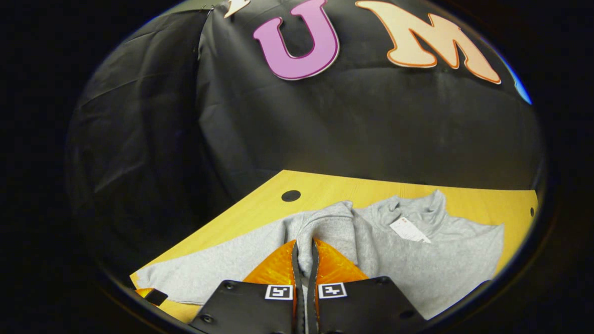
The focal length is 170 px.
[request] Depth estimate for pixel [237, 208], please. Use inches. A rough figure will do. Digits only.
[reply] 18
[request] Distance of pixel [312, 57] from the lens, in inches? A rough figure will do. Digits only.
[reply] 13
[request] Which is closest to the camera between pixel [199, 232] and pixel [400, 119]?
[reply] pixel [400, 119]
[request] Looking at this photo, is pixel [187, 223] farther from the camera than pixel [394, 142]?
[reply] Yep.
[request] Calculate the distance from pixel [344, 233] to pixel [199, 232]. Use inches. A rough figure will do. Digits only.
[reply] 18
